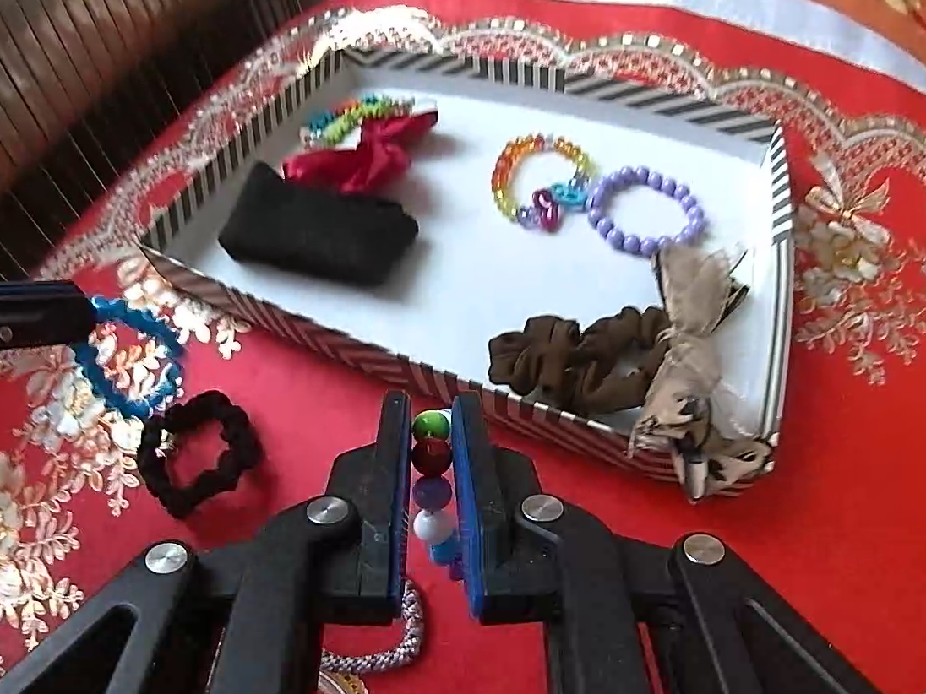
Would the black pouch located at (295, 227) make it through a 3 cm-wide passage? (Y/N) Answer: N
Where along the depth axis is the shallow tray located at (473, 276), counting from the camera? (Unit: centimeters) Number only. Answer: 26.1
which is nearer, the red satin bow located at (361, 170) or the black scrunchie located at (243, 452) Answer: black scrunchie
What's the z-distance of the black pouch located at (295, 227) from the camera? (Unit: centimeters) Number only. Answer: 26.5
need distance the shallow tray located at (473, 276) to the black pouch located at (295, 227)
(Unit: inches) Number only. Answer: 3.7
